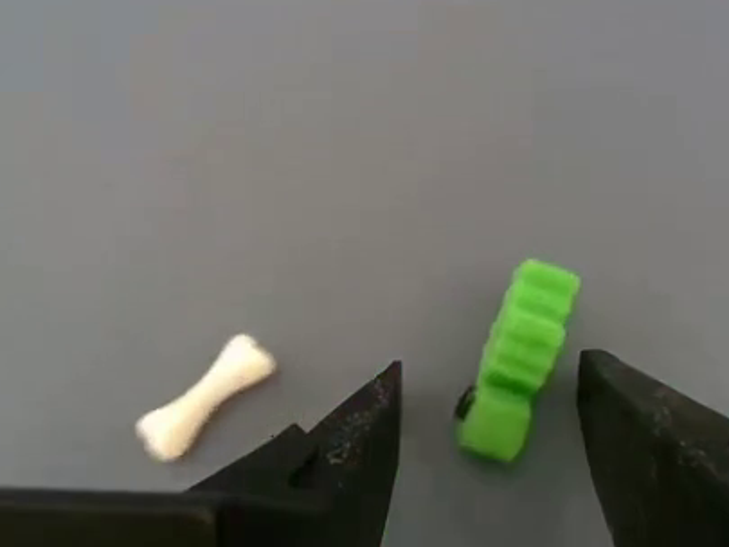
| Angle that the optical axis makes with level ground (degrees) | 68 |
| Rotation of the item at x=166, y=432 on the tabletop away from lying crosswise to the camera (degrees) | 45 |
